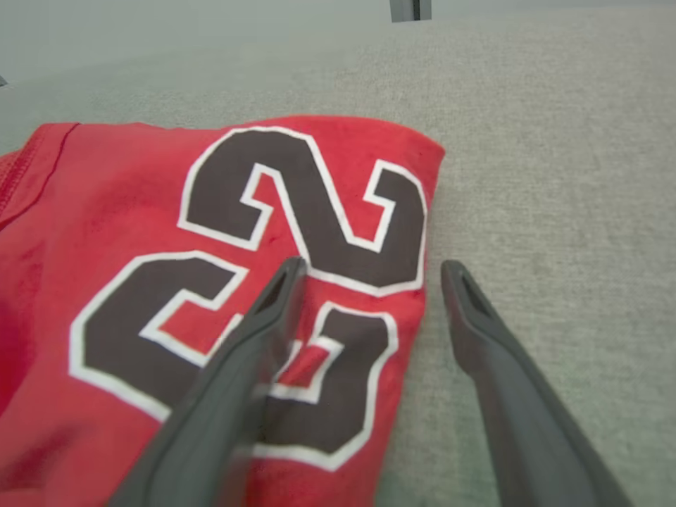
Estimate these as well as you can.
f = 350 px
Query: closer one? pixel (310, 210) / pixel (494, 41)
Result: pixel (310, 210)
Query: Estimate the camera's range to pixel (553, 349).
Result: 9.5 cm
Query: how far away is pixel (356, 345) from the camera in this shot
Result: 9.0 cm
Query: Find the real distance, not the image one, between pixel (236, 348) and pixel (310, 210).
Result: 4.9 cm
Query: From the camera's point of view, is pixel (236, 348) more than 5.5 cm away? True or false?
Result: true
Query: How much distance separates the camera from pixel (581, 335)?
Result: 9.5 cm
